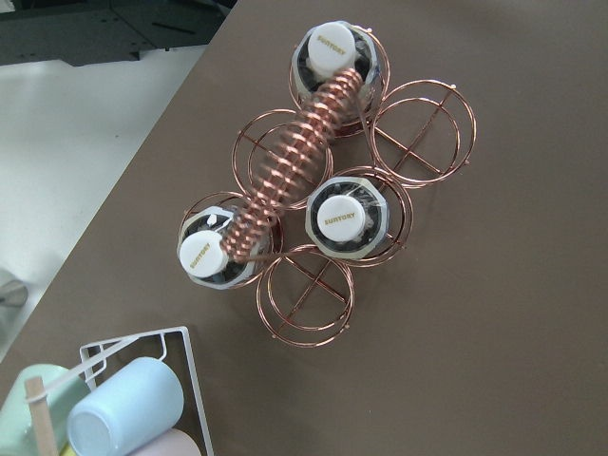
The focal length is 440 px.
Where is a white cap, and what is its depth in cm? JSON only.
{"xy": [332, 52], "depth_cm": 34.1}
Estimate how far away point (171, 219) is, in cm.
53.2
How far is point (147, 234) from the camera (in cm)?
53.6
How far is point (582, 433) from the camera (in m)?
0.468
